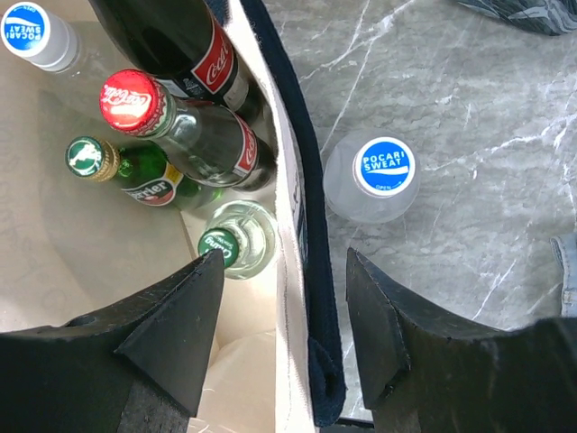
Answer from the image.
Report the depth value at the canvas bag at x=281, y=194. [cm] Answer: 14.1
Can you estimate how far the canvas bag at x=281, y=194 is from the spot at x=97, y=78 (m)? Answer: 0.173
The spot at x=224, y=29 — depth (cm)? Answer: 15.2
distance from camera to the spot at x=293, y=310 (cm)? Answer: 15.0
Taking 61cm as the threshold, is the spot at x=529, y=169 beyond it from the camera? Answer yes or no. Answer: no
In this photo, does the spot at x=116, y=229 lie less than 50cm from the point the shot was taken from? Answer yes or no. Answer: yes
